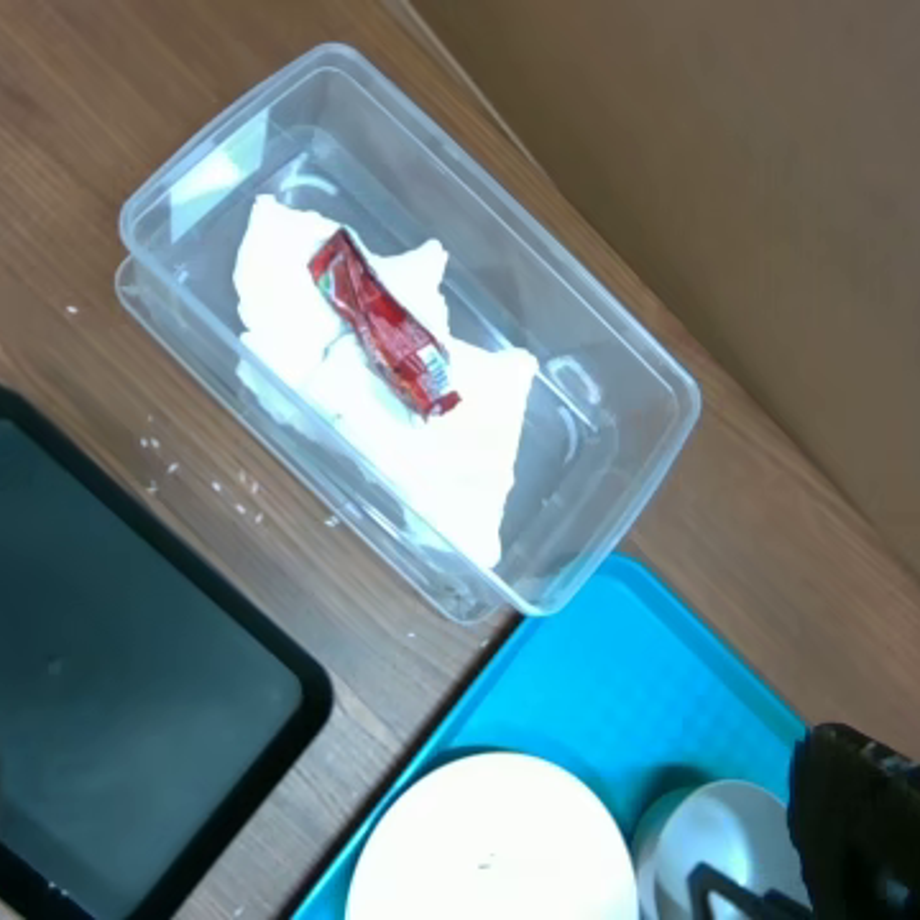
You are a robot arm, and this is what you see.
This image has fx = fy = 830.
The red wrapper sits 530 millimeters from the camera.
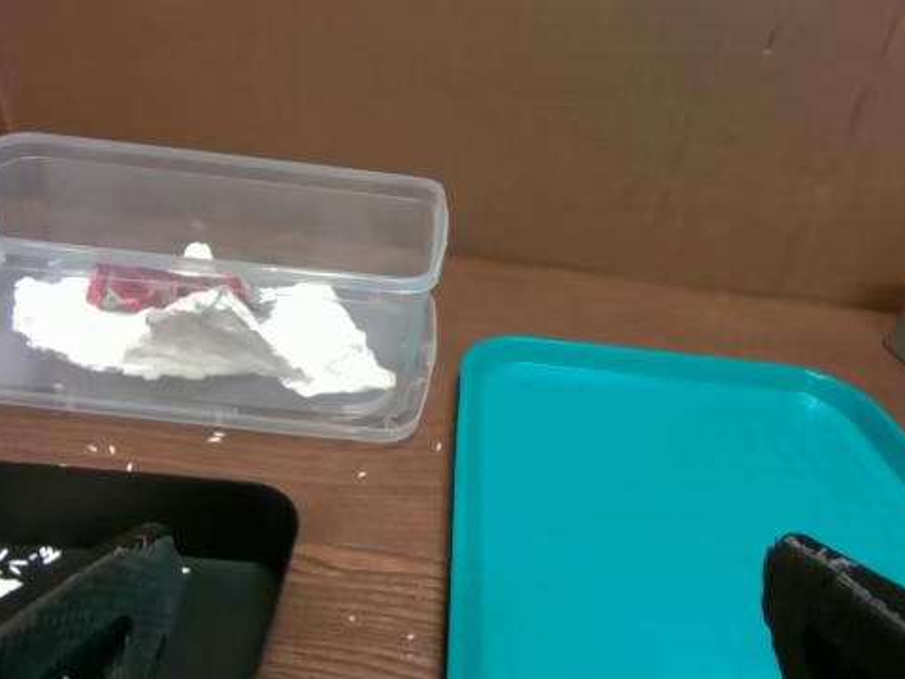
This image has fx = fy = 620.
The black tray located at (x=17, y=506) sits 263 millimeters from the camera.
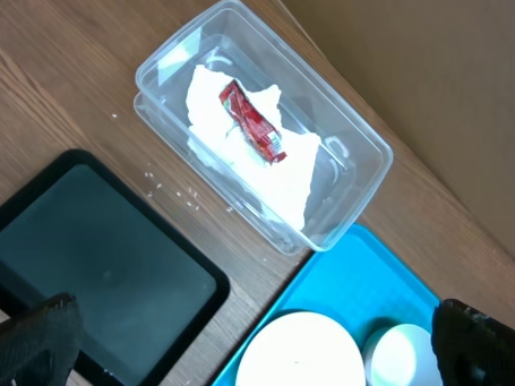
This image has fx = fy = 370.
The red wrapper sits 530 millimeters from the camera.
